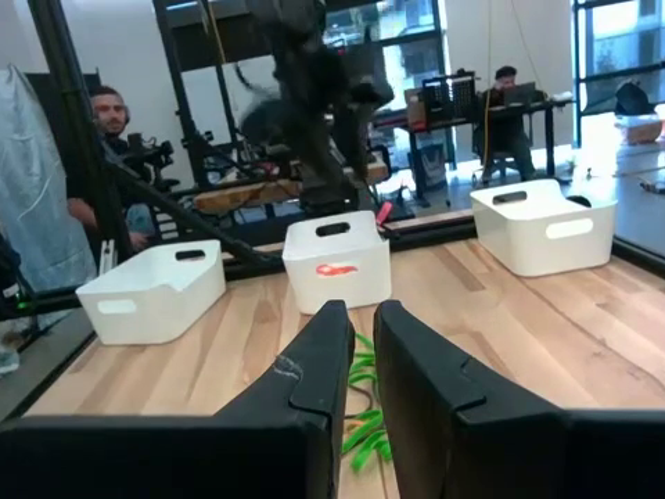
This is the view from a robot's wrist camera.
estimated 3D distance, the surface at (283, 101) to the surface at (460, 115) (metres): 3.3
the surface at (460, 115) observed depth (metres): 3.5
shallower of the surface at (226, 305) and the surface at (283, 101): surface at (283, 101)
